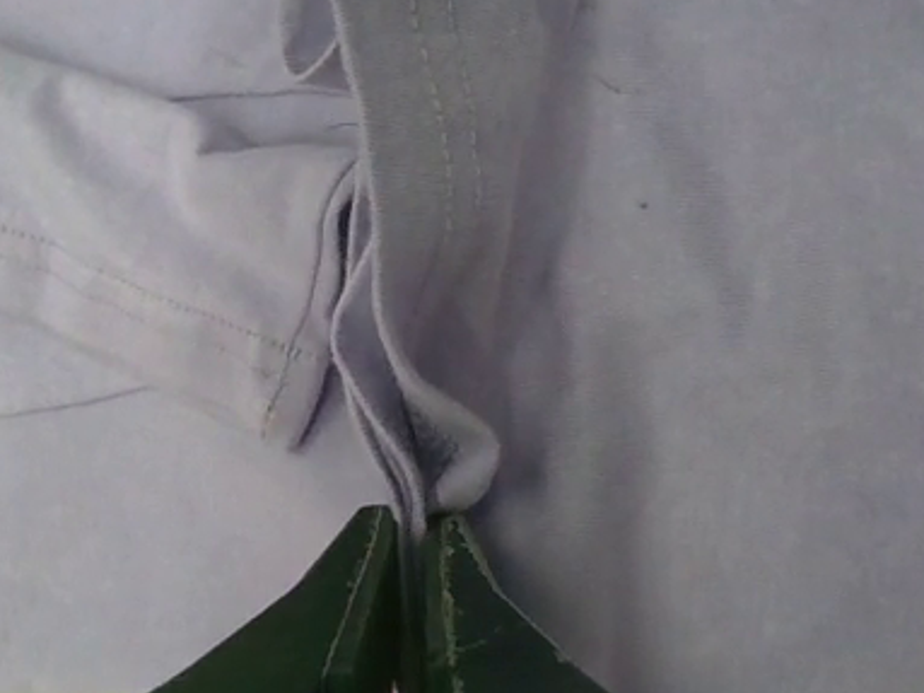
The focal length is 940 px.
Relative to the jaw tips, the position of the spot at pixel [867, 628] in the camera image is lower.
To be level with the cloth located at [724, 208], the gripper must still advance 5.5 cm.
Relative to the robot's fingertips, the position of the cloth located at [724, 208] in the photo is higher.
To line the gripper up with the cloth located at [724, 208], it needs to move 5.6 cm right.
